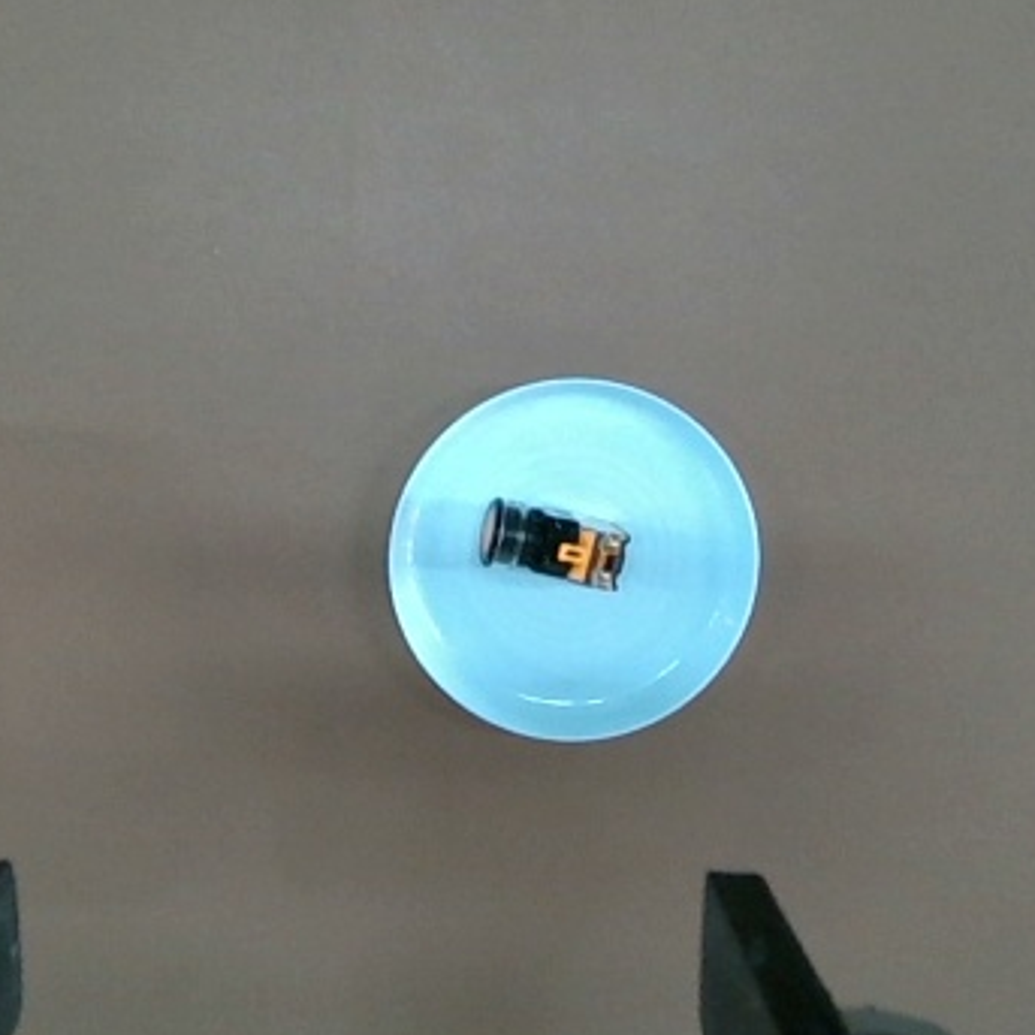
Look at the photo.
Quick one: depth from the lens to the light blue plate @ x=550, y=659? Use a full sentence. The range from the camera to the light blue plate @ x=550, y=659 is 61.1 cm.
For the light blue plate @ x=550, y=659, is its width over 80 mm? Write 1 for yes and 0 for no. 1
